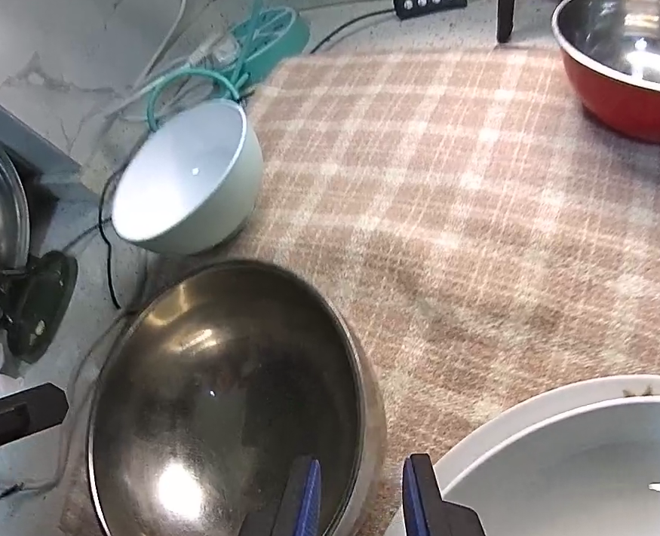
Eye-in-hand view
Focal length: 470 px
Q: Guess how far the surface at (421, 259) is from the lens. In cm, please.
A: I'd estimate 23.3 centimeters.
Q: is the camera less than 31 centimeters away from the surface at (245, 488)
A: Yes.
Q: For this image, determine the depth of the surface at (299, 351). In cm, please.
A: Close to 19.7 centimeters.
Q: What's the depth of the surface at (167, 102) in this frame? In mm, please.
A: Around 532 millimeters.
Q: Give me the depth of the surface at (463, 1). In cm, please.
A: Close to 38.2 centimeters.
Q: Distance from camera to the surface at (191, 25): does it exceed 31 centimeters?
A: Yes.
